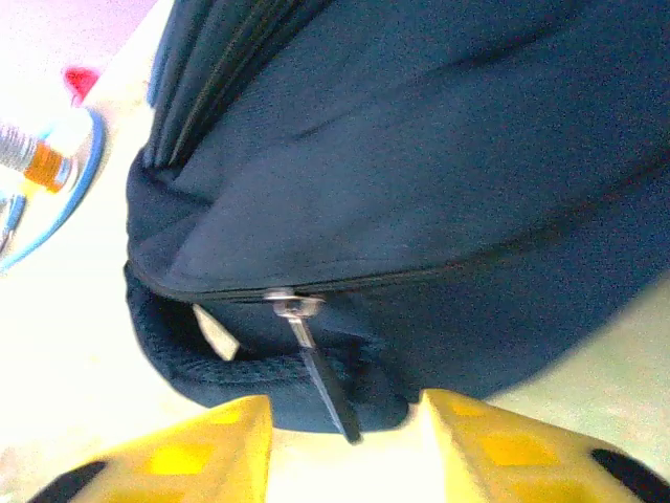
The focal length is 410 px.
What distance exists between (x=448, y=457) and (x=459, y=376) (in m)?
0.076

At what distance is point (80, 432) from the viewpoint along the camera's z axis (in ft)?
0.825

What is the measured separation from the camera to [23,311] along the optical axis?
0.335 metres

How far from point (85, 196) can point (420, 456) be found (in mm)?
350

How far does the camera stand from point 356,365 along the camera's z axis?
0.437 ft

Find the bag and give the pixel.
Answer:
(418, 178)

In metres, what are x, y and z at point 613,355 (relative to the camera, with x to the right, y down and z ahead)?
(0.097, 0.036, 0.141)

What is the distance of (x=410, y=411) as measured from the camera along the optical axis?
0.535 feet

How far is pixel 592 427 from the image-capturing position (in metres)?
0.137

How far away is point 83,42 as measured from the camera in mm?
479

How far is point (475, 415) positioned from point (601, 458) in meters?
0.021

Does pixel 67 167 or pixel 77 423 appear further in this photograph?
pixel 67 167

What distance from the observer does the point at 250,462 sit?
2.88 inches

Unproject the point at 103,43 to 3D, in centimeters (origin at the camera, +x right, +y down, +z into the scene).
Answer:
(-28.7, -25.5, 49.2)

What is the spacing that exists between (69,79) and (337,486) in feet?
1.797

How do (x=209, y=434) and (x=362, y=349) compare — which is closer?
(x=209, y=434)

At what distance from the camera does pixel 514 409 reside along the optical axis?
149 mm
